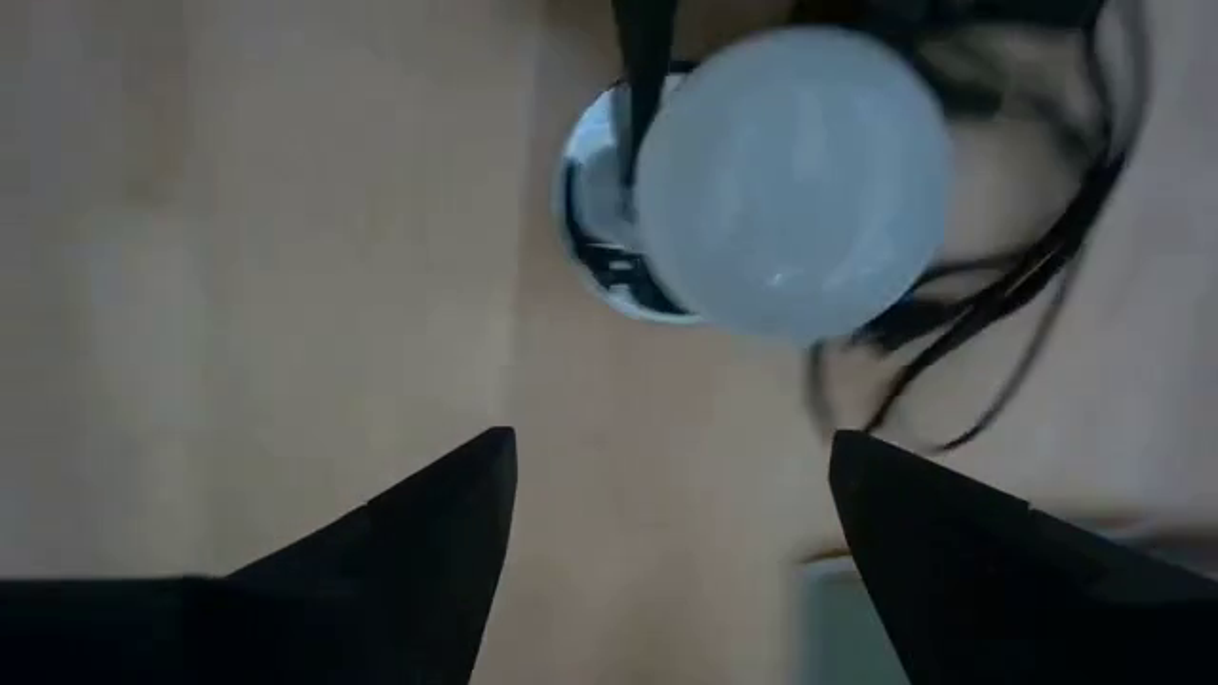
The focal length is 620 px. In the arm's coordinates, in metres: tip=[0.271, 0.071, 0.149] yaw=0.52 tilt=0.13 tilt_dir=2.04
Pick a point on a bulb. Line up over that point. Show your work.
Bulb: pixel (790, 181)
Going straight down, the gripper lands at: (636, 304)
Error right in the image ≈ 0.022 m
Error up in the image ≈ 0.046 m
Image right, in the arm's axes = (cos(yaw), sin(yaw)) = (cos(0.52), sin(0.52)) = (0.868, 0.497)
Image up, in the arm's axes = (-sin(yaw), cos(yaw)) = (-0.497, 0.868)
Move = error right · image right + error up · image up = 0.022 · (0.868, 0.497) + 0.046 · (-0.497, 0.868) = (-0.004, 0.051) m
Goal = tip + move = (0.271, 0.071) + (-0.004, 0.051) = (0.267, 0.122) m
Distance to move = √((-0.004)² + 0.051²) = 0.051 m
Already lined up (within 0.02 m)? 0.051 ≥ 0.02, so no
